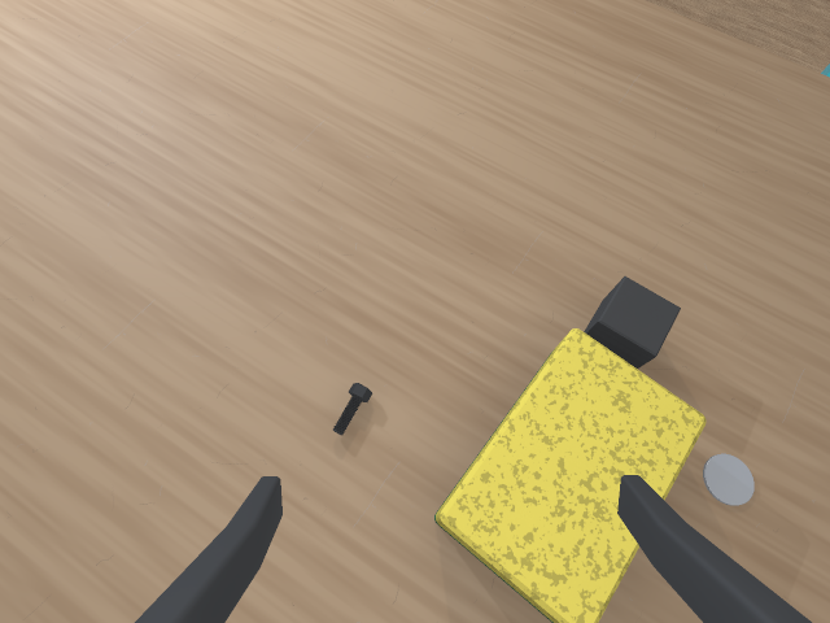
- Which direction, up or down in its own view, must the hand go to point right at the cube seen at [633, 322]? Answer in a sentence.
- Shift up, then it points at the cube seen at [633, 322].
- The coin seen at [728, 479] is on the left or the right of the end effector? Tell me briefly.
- Hmm, right.
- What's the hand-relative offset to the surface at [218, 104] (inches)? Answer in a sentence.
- It's 5.2 inches to the left, 5.5 inches up and 8.6 inches forward.
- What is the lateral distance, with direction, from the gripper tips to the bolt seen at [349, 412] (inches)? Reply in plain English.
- 1.6 inches to the left to line up with the bolt seen at [349, 412].
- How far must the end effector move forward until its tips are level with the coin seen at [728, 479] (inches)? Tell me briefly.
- 3.5 inches forward.
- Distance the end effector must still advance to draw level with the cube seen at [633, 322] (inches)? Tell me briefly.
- 4.2 inches more.
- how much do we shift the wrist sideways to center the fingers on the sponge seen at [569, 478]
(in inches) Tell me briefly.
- Probably 2.1 inches to the right.
